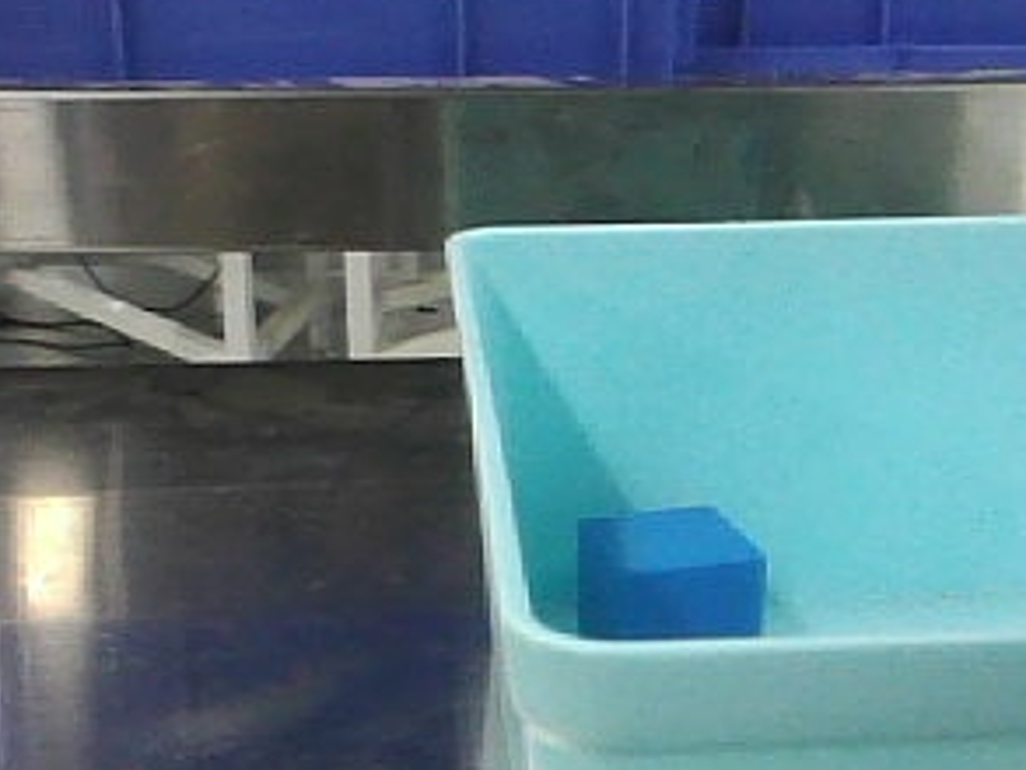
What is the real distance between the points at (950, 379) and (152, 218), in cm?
33.5
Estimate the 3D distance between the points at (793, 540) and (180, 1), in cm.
39.6
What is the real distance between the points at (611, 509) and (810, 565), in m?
0.055
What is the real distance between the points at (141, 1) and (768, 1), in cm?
29.4
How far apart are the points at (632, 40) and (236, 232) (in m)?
0.189
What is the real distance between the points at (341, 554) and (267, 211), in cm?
13.9
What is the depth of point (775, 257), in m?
0.427
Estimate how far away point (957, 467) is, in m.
0.445
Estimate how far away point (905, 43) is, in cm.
81.4
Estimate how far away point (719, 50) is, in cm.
80.7
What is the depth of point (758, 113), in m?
0.641
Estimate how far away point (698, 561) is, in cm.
39.3
